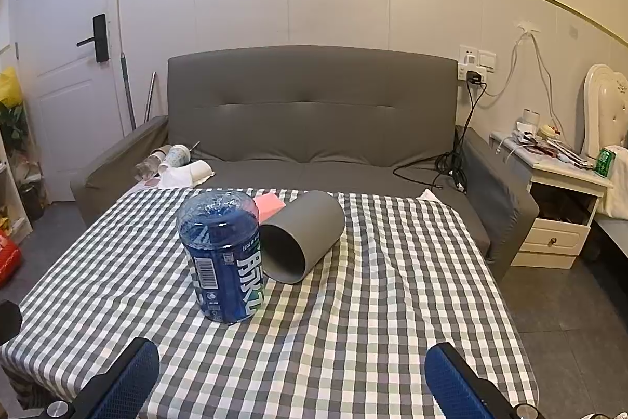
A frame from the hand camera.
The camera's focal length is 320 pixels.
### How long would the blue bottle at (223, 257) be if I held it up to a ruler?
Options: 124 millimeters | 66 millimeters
124 millimeters

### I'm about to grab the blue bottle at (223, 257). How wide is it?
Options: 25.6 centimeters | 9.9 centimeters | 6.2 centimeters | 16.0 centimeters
6.2 centimeters

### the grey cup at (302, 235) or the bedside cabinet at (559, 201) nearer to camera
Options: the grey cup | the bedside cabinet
the grey cup

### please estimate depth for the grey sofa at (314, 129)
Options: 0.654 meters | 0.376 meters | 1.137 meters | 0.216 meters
1.137 meters

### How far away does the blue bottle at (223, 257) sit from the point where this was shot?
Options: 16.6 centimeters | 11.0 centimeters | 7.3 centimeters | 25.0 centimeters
25.0 centimeters

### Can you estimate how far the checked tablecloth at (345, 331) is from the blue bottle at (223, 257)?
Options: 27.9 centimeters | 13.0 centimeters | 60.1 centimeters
13.0 centimeters

